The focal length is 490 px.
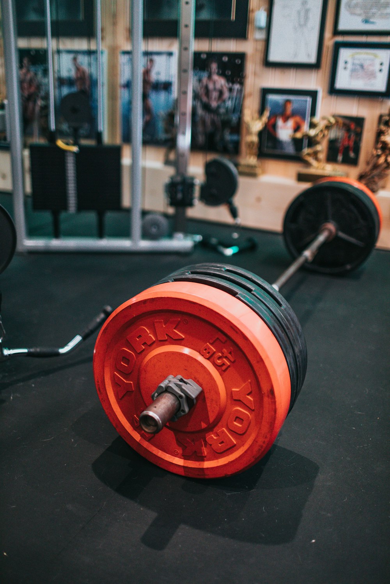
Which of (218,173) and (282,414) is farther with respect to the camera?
(218,173)

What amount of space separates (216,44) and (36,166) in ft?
6.98

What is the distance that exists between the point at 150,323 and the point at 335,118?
3508 millimetres

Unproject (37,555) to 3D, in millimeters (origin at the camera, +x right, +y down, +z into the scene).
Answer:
(-417, 700, 1299)

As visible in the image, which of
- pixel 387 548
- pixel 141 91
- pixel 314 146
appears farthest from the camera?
pixel 314 146

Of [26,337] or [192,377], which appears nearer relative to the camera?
[192,377]

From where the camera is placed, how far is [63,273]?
11.3 feet

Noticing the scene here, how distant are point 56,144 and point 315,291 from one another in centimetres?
213

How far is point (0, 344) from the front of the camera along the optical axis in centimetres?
196

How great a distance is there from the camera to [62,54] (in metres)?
4.54

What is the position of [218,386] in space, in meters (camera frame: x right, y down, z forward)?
(0.07, 0.27, 1.42)

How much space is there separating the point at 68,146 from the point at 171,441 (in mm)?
2682

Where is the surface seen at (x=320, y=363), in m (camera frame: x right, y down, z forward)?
(0.62, 0.35, 2.40)

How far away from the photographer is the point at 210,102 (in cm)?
465

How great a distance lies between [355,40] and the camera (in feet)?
13.4

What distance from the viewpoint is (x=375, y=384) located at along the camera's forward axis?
2.23m

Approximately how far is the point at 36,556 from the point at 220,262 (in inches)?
109

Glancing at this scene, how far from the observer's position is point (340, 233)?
3.43 metres

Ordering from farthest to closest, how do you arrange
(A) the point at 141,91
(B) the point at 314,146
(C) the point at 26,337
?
(B) the point at 314,146, (A) the point at 141,91, (C) the point at 26,337

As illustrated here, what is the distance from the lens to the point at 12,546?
1.32m

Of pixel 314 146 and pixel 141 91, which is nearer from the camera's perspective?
pixel 141 91

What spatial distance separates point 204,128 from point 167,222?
1.21 m

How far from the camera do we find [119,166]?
371cm
